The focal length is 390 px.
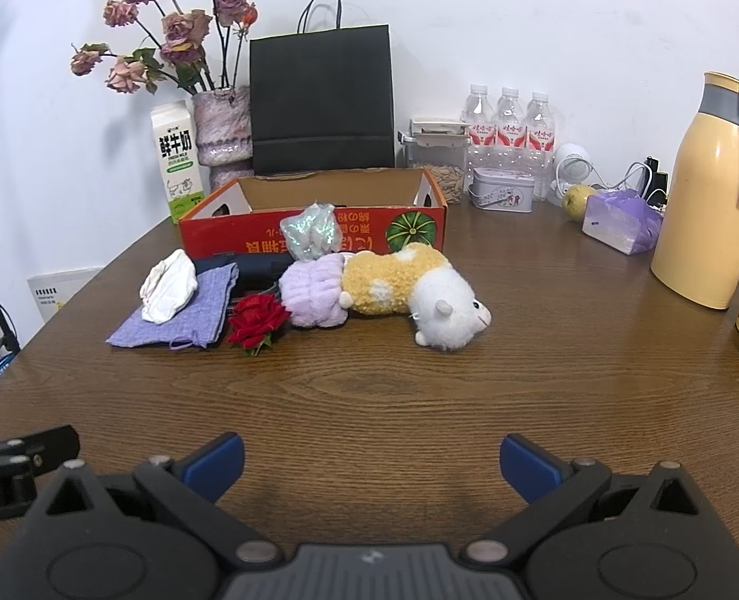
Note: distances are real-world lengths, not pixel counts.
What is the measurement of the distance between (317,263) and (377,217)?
99 millimetres

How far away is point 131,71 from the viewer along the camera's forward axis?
1.578ft

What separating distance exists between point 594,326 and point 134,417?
427mm

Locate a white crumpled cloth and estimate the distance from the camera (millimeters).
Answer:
(169, 285), 381 millimeters

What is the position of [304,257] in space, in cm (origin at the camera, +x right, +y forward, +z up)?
(-6.6, 39.8, 4.4)

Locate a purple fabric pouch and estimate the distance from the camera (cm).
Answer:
[177,316], 35.0 cm

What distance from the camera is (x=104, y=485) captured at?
6.6 cm

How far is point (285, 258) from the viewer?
0.408 meters

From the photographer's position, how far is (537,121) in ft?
2.164

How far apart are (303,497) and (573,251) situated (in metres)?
0.485

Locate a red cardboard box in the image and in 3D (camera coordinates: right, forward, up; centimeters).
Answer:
(245, 235), at (-14.8, 45.3, 8.0)

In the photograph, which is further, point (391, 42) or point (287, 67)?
point (391, 42)

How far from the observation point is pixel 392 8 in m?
0.602

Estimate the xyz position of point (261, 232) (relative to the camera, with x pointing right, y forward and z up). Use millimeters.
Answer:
(-128, 451, 82)

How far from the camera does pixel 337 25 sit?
0.585 meters

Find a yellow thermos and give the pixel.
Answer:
[710, 190]

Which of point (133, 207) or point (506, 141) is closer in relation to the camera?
point (506, 141)

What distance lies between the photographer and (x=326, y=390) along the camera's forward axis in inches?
11.32

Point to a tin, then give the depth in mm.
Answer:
[501, 195], 643 mm

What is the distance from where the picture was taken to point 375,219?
0.440 metres

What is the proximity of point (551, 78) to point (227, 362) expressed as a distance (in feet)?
2.531
